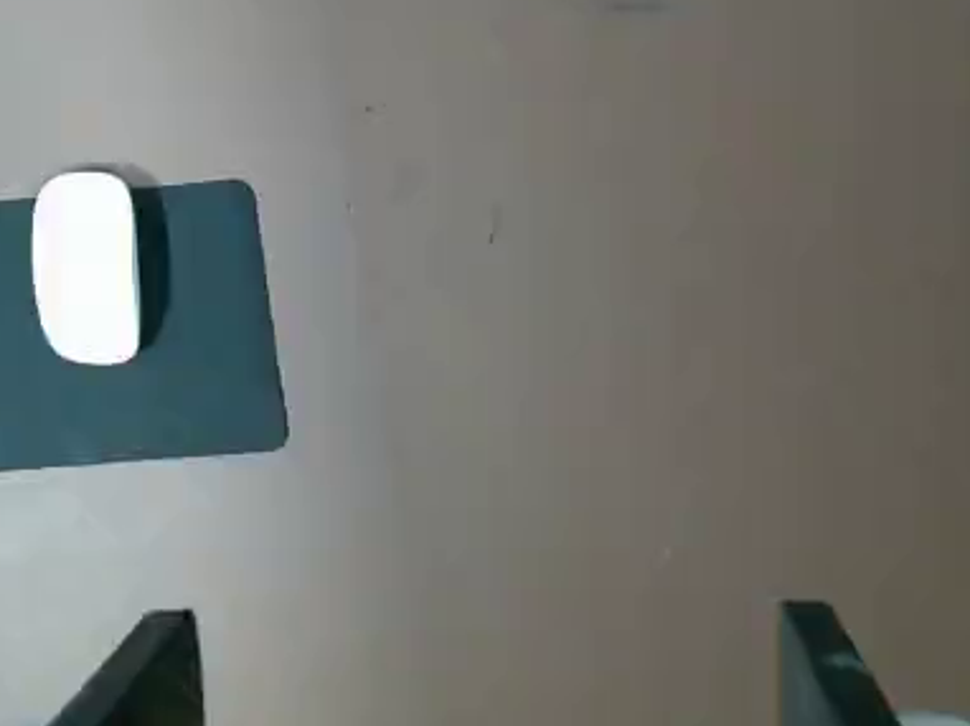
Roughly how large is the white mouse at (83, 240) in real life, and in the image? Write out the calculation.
Actual size ≈ 11.1 cm
Edge pixels: (80, 171), (90, 363)
Size in the image = √((90 − 80)² + (363 − 171)²) = 192 px
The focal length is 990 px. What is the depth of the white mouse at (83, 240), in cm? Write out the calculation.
Depth = focal length × actual size / size in the image = 990 × 11.1 / 192 = 57.2 cm
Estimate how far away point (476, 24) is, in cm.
55.5
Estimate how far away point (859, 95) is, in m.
0.553
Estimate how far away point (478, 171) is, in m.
0.566
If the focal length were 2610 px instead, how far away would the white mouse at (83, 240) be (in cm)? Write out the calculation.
Depth = focal length × actual size / size in the image = 2610 × 11.1 / 192 = 150.9 cm
